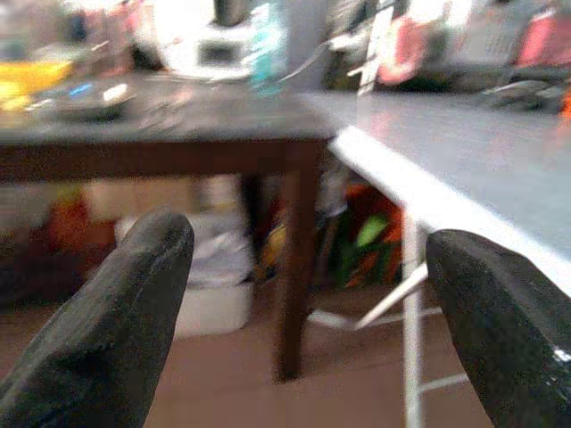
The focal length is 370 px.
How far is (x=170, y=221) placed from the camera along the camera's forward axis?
91 mm

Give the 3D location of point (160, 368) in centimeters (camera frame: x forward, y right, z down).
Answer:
(8.0, -2.8, 3.4)

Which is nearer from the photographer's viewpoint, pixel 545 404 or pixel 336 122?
pixel 545 404

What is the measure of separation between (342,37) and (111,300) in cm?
110.1

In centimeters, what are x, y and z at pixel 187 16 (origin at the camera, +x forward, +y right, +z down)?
(94.7, -26.3, -52.0)

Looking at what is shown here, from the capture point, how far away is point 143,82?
2.952 feet

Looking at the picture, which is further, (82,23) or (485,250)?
(82,23)

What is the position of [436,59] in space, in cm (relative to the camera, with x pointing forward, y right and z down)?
(99.8, 41.3, -43.0)

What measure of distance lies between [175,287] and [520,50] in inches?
50.85

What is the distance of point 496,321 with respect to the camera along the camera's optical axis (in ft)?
0.24

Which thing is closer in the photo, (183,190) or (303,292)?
(303,292)

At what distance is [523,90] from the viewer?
38.96 inches

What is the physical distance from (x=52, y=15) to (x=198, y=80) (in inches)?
18.90

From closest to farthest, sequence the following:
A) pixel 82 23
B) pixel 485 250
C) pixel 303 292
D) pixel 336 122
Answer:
pixel 485 250 < pixel 336 122 < pixel 303 292 < pixel 82 23

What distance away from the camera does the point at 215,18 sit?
0.93 m

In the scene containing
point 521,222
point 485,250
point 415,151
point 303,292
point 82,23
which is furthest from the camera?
point 82,23

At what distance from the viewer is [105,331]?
0.06 m

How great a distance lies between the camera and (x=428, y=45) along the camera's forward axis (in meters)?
0.98

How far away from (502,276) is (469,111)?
0.88 m

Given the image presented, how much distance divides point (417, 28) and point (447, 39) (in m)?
0.14

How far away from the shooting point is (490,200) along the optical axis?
40.3cm

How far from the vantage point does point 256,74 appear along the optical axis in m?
0.83

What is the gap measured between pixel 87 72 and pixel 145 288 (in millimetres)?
1011
